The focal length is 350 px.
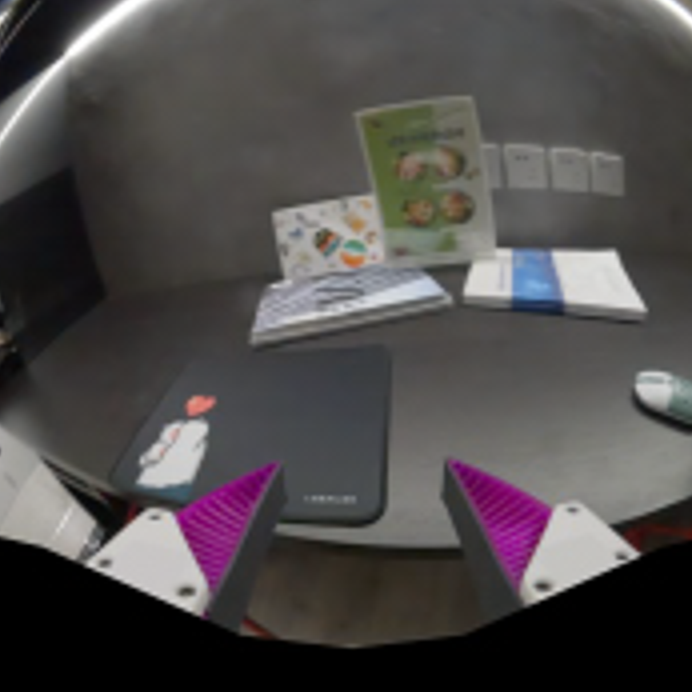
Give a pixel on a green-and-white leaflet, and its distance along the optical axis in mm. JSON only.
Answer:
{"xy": [418, 166], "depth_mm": 547}

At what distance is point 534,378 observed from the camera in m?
0.34

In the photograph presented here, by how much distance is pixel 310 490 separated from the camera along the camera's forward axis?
0.27 metres

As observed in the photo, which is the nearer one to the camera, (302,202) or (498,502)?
(498,502)

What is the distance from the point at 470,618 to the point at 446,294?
1.03m

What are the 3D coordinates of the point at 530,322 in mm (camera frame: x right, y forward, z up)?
(255, 437, 31)

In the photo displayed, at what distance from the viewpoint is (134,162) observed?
69.2 cm

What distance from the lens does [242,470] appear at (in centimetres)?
29.8

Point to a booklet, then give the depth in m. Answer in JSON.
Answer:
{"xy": [346, 298], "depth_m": 0.569}

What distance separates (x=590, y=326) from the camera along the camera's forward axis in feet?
1.31

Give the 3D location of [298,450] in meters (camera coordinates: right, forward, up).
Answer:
(-0.044, 0.312, -0.096)

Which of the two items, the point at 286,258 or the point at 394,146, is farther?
the point at 286,258

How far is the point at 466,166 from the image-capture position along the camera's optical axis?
52.7 cm

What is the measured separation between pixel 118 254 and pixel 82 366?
1.504 ft

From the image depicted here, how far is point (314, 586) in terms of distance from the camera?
1.01 m

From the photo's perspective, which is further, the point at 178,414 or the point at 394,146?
the point at 394,146

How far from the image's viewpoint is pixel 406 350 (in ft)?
1.42

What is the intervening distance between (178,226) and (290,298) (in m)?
0.42

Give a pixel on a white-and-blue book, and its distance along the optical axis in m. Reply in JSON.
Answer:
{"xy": [554, 278], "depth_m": 0.486}

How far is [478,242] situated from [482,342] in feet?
0.88

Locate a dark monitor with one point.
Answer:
(26, 266)
